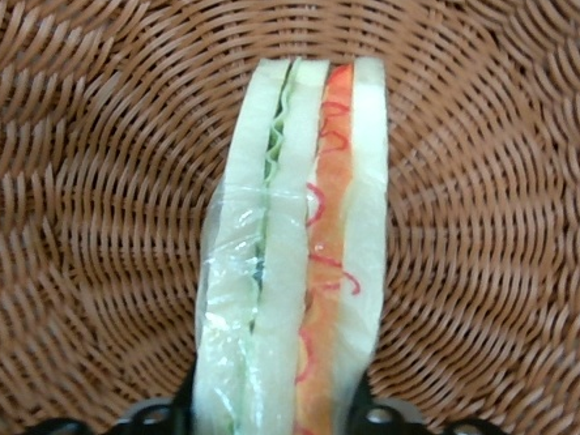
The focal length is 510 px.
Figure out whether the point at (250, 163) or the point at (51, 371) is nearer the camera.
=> The point at (250, 163)
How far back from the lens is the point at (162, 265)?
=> 9 inches
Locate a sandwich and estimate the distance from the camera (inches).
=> (291, 282), 5 inches
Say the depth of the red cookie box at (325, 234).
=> I can't tell, because I don't see any red cookie box.
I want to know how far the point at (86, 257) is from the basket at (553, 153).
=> 8 inches
